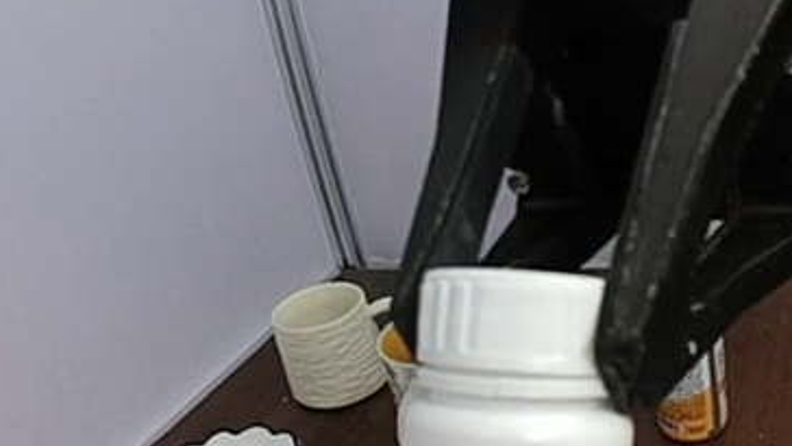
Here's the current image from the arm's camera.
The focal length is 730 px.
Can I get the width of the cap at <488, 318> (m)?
I'd estimate 0.012m.
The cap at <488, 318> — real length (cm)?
around 2.2cm
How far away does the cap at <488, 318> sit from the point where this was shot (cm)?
It's about 8.7cm away.
